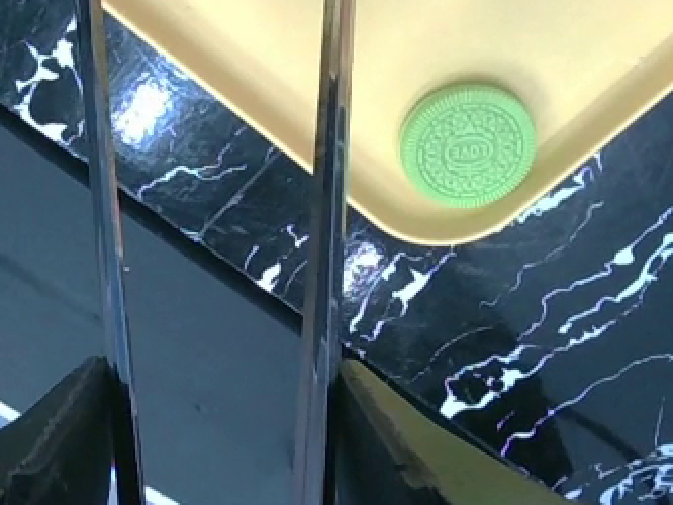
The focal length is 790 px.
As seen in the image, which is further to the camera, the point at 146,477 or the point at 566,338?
the point at 146,477

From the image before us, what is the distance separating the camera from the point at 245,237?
30.7cm

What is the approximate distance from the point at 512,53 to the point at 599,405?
0.171 meters

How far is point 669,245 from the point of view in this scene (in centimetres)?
31.7

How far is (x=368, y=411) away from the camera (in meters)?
0.114

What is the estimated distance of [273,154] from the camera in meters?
0.288

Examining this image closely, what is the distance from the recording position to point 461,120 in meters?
0.274

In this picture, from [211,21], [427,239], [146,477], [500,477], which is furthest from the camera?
[146,477]

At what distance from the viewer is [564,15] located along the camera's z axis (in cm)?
26.4

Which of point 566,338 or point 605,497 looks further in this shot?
point 605,497

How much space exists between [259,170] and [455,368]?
0.125 metres

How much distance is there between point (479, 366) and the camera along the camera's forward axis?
347mm

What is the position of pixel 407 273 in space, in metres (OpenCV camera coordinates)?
(0.027, 0.009, 0.319)

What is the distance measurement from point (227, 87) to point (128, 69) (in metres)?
0.036

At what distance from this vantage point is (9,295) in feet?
1.029

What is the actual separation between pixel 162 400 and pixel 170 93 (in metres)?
0.144

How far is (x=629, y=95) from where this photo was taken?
0.906ft

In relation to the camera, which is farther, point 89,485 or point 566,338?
point 566,338

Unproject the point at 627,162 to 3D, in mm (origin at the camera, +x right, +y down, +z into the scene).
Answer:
(102, -32, 297)

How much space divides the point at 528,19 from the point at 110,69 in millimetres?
139

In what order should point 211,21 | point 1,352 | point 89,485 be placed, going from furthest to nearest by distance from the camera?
point 1,352 > point 211,21 > point 89,485

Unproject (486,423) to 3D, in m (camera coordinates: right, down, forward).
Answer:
(0.066, 0.077, 0.365)

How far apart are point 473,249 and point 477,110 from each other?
6.3 cm
